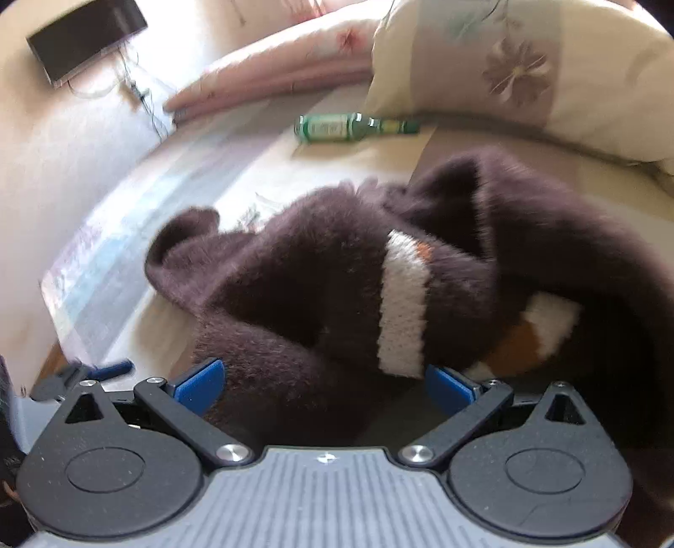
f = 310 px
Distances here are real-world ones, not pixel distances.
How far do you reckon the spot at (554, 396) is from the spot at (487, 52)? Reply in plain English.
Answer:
Measured point to point, the spot at (554, 396) and the spot at (487, 52) are 0.468 meters apart.
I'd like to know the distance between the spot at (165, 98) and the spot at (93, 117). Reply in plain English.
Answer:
Going straight from the spot at (165, 98) to the spot at (93, 117) covers 0.520 meters.
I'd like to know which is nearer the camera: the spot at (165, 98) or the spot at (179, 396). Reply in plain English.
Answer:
Of the spot at (165, 98) and the spot at (179, 396), nearest the camera position is the spot at (179, 396).
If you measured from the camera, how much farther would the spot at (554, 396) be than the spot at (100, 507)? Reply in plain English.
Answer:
Behind the spot at (100, 507), at a greater camera distance, sits the spot at (554, 396), by 0.036 meters.
